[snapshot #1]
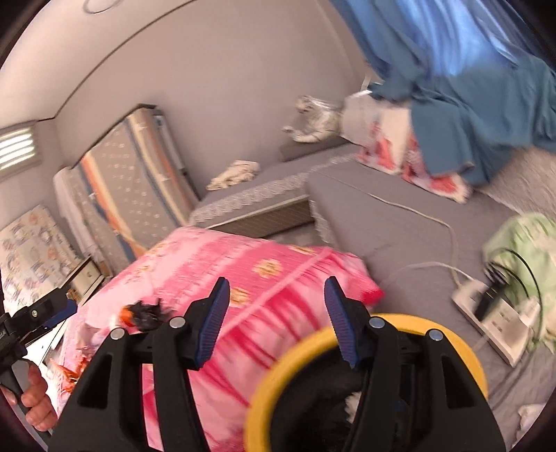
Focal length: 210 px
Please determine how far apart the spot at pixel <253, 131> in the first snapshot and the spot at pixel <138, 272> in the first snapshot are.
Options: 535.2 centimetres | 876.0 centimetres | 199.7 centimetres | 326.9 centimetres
199.7 centimetres
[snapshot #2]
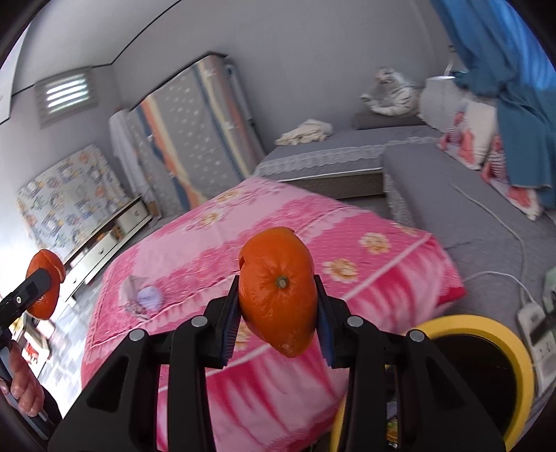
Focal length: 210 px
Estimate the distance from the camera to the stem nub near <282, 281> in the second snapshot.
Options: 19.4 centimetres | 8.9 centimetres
8.9 centimetres
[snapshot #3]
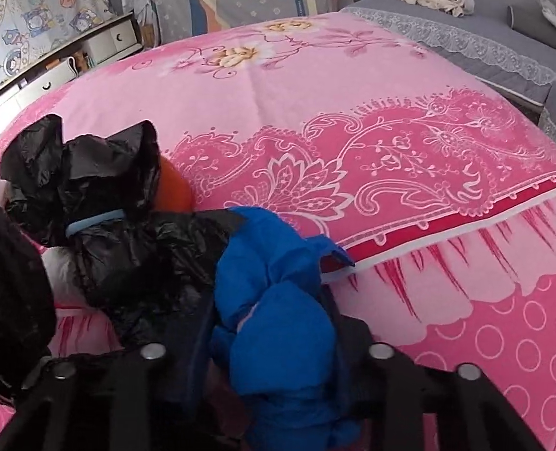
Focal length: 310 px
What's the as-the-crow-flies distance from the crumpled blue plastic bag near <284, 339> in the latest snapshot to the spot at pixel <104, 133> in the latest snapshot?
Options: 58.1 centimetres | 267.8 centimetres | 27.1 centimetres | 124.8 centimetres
27.1 centimetres
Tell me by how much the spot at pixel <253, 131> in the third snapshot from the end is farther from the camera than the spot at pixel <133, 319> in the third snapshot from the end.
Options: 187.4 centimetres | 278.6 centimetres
187.4 centimetres
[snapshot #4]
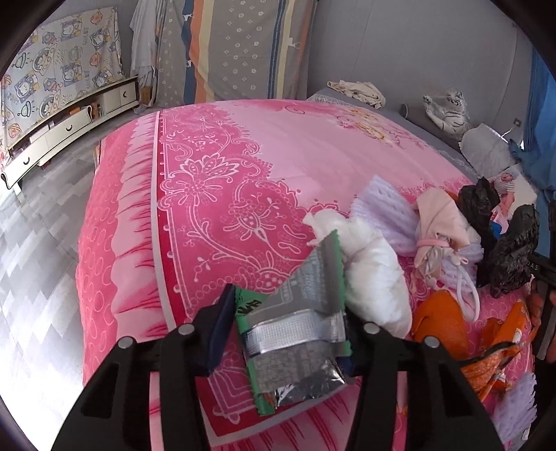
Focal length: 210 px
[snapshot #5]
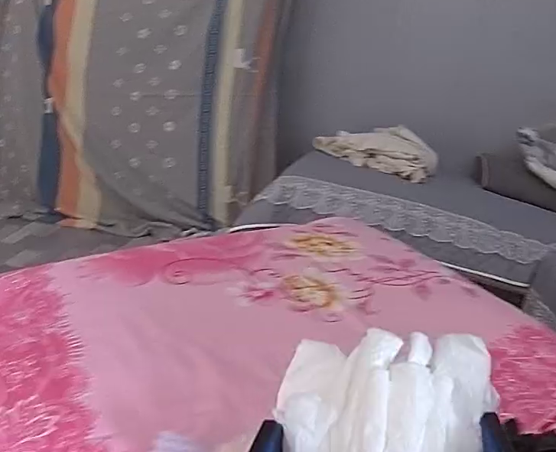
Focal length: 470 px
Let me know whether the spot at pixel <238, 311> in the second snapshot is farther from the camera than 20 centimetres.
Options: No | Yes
No
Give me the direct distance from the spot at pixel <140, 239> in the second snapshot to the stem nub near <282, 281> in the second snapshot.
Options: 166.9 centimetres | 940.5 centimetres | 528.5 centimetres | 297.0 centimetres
297.0 centimetres
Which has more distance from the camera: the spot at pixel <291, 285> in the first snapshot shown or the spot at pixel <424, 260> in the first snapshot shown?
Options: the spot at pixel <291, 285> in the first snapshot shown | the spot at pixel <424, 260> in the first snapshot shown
the spot at pixel <424, 260> in the first snapshot shown
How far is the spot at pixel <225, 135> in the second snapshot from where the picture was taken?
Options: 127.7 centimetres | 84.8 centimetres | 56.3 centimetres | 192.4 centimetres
192.4 centimetres
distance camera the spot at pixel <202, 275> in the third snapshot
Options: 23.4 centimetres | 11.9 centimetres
11.9 centimetres
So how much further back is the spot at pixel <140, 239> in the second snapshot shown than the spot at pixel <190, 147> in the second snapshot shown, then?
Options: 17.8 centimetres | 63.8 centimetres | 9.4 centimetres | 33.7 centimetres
33.7 centimetres
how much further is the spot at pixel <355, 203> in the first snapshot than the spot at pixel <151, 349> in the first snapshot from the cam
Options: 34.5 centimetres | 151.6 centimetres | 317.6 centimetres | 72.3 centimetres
72.3 centimetres
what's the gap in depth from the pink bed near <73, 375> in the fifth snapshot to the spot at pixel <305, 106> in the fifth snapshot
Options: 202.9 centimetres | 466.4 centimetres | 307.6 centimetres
202.9 centimetres
